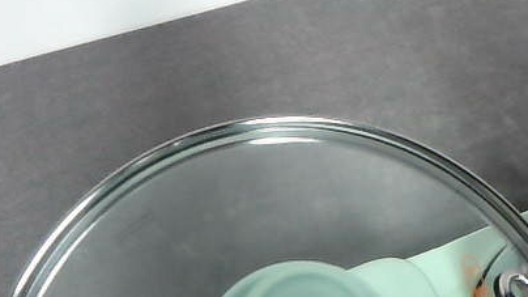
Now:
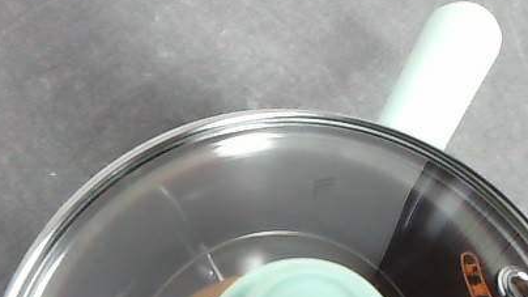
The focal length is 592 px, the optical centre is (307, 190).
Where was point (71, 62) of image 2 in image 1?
[450, 112]
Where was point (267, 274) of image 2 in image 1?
moved
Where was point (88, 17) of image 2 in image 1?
[463, 87]
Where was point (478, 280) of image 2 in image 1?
moved
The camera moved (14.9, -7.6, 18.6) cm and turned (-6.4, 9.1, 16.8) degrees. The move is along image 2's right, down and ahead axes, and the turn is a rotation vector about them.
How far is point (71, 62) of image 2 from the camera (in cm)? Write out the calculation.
In image 1: (450, 112)
Lens distortion: small
Corrected for the turn = (450, 112) rotated by (6.4, -9.1, -16.8) degrees = (319, 22)
Disparity in x = 319 - 71 = 248 px
Pixels from centre = 319 - 307 = 12 px
Depth = (focal length * move right - pixels from centre * move ahead) / disparity = (592 * 14.9 - 12 * 18.6) / 248 = (8820.8 - 223.2) / 248 = 8597.6 / 248 = 34.7 cm
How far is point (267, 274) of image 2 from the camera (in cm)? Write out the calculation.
In image 1: it moved, so can't triangulate
Depth by eye ~ 11.7 cm
